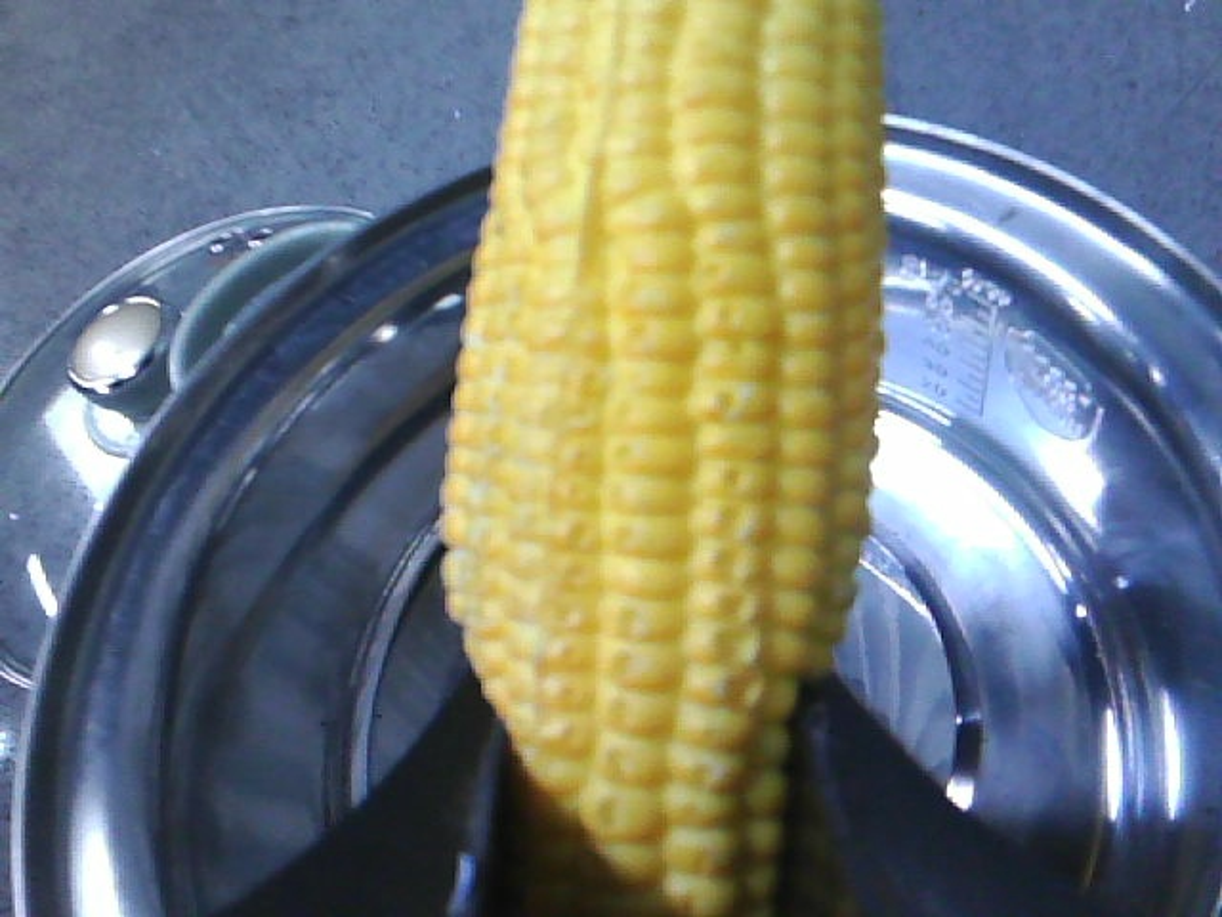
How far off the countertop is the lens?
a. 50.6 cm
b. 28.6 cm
b
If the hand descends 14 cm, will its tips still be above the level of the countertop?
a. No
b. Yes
b
